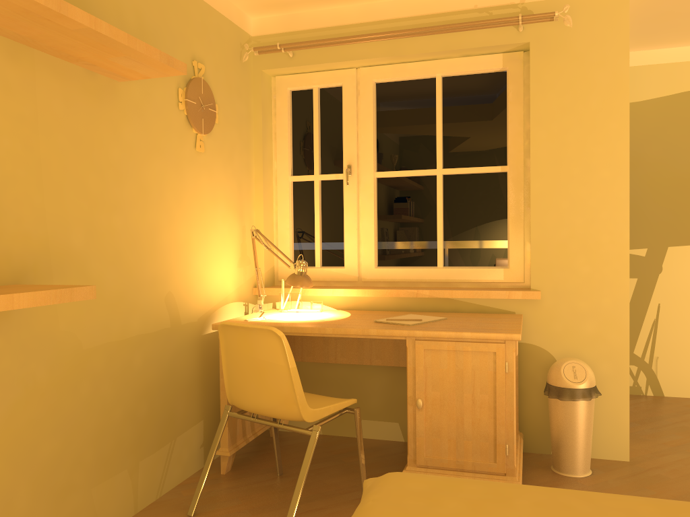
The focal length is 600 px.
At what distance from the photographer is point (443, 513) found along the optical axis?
1.47 m

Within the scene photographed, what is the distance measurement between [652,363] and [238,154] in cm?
316

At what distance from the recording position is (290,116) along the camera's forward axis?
141 inches

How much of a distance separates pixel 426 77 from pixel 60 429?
8.21ft

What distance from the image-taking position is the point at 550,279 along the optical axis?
3025mm

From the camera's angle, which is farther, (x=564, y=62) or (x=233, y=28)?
(x=233, y=28)

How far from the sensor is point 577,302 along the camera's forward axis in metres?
2.99

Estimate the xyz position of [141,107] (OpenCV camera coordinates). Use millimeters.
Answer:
(-842, -627, 2476)

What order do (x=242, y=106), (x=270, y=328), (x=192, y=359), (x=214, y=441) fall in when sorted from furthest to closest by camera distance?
(x=242, y=106), (x=192, y=359), (x=214, y=441), (x=270, y=328)

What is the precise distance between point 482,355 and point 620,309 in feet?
3.04

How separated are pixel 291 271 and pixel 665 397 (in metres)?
2.74

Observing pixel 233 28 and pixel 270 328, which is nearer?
pixel 270 328

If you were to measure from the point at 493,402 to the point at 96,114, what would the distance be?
1.92 metres

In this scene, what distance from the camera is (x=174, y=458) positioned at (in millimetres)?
2696

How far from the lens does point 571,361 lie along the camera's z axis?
279cm

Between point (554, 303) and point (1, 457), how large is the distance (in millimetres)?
2454

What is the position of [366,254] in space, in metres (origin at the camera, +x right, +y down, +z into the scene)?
(0.12, -0.03, 3.44)

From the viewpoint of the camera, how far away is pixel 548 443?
3.05m

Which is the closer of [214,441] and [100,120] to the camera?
[100,120]

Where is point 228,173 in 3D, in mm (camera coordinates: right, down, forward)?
(-623, -454, 3185)

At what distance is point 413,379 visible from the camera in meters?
2.55

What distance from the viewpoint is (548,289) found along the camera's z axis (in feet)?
9.94

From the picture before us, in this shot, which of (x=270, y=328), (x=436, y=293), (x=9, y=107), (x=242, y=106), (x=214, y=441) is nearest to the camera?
(x=9, y=107)
